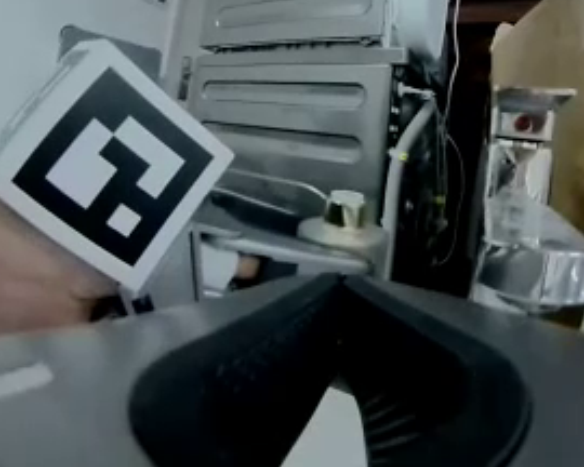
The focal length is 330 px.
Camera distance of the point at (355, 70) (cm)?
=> Maybe 50 cm.
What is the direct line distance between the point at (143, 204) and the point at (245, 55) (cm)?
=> The distance is about 62 cm.
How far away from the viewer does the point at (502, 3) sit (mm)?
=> Approximately 1328 mm.
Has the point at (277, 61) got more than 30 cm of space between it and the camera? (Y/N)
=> Y
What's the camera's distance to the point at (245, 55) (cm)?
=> I'd estimate 61 cm.
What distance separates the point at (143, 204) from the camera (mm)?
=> That's 113 mm.
